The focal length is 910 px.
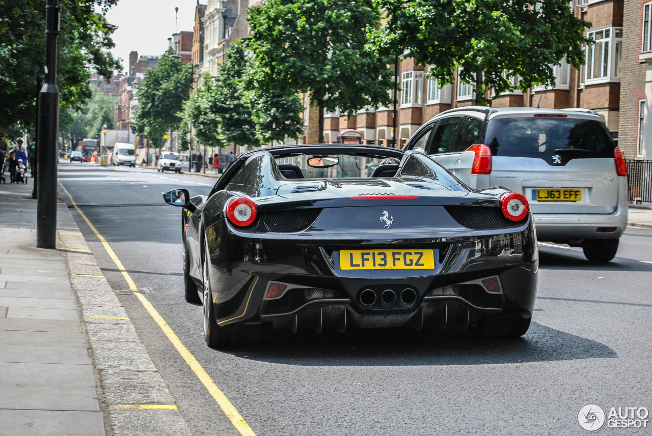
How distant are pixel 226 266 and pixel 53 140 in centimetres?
626

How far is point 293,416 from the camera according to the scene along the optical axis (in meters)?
4.30

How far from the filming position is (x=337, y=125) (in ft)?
229

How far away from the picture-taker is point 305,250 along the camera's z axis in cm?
526

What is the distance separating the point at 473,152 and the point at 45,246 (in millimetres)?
5490

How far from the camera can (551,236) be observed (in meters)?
10.9

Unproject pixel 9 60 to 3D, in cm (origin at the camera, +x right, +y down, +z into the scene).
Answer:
(-805, -402, 2311)

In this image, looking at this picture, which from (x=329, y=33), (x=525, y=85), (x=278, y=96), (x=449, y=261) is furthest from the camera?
(x=278, y=96)

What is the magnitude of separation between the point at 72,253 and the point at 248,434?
25.3 ft

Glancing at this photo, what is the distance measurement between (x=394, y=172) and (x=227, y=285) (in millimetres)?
1787

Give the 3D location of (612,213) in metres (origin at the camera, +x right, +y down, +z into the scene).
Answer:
(3.43, -0.05, 10.89)

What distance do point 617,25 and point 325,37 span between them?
16.0m

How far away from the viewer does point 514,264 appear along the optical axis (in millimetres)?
5578

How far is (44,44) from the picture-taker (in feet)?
84.1

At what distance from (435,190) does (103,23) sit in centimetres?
2885

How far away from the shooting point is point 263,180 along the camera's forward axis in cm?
582

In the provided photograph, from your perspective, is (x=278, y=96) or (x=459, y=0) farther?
(x=278, y=96)

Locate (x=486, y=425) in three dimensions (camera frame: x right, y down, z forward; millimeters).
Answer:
(730, 943, 4121)

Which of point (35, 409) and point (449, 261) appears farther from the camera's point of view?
point (449, 261)

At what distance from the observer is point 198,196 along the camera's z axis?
7.84 meters

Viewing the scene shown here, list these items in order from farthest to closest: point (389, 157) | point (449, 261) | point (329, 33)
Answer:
point (329, 33) → point (389, 157) → point (449, 261)

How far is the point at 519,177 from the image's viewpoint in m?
10.7

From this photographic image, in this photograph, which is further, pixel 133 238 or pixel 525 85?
pixel 525 85
